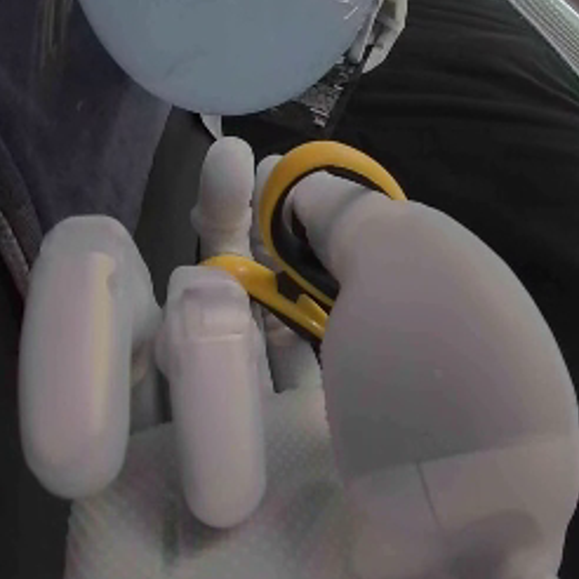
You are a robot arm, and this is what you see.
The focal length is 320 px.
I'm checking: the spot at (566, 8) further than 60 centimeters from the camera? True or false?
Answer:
True.
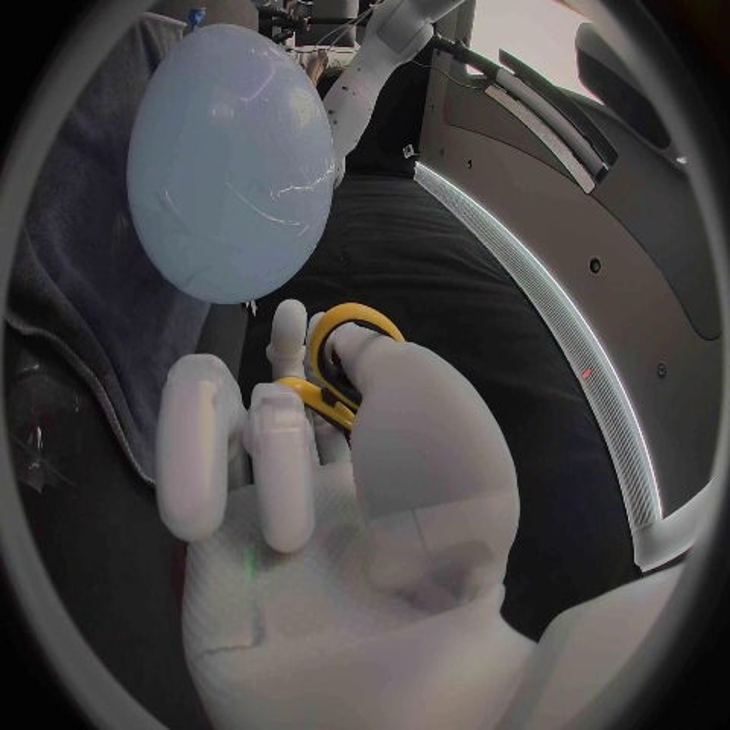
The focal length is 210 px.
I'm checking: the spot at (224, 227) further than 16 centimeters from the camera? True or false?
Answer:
False.
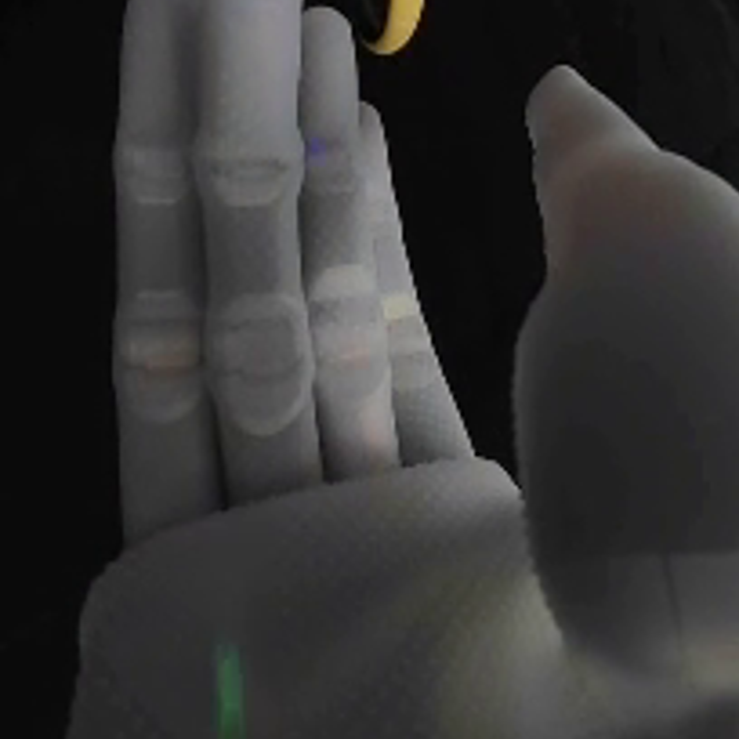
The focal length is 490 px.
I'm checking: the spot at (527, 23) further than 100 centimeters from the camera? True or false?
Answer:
False.
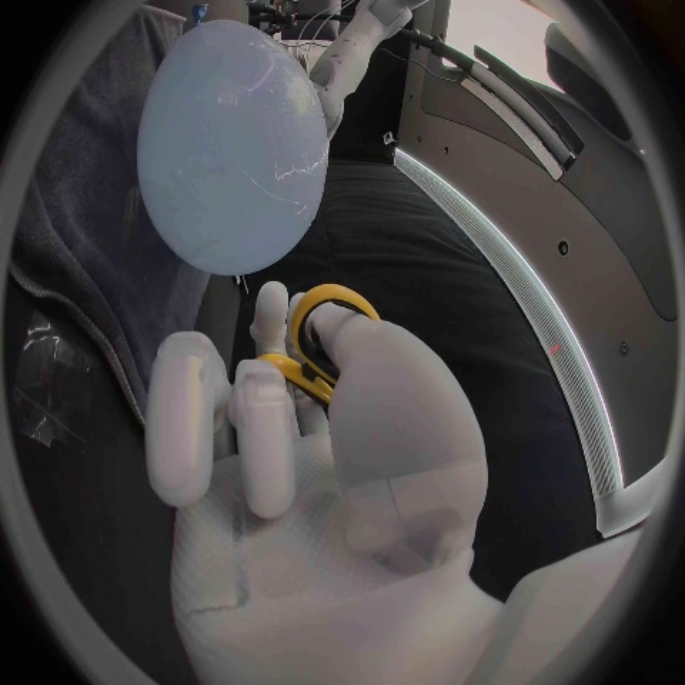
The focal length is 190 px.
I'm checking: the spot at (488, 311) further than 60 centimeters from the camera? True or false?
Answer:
True.
